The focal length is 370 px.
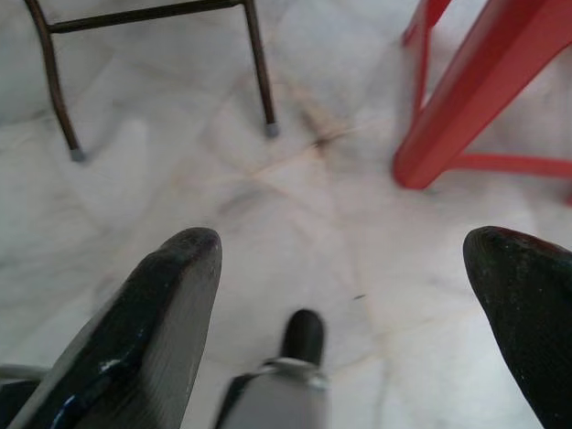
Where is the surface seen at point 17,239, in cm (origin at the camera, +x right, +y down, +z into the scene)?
(-57.5, 5.3, 79.8)

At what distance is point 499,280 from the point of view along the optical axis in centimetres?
8.6

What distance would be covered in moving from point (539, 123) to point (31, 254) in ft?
3.617

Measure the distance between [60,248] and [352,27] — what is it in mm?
770

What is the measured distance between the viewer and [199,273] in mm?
81

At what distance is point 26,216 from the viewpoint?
2.631ft

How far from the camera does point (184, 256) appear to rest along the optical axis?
0.251 ft

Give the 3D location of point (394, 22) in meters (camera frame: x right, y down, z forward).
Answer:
(0.230, -0.407, 0.782)

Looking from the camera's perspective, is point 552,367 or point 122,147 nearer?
point 552,367

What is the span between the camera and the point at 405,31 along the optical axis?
0.775 meters

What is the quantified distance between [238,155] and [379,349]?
445mm

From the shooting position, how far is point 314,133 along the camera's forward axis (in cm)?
72.8

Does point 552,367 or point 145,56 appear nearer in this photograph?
point 552,367

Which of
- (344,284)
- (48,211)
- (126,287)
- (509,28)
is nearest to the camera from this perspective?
(126,287)

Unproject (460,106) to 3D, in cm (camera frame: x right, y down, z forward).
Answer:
(20.5, -12.7, 43.4)

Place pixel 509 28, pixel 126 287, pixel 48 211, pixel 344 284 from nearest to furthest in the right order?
pixel 126 287 → pixel 509 28 → pixel 344 284 → pixel 48 211

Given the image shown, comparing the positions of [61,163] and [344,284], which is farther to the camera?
[61,163]

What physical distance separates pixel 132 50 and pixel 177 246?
2.929 ft

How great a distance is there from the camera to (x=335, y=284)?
0.669 m

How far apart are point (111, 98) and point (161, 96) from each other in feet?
0.374

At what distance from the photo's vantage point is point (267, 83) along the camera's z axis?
2.349 ft

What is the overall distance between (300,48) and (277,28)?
72mm

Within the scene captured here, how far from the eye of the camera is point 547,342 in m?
0.070
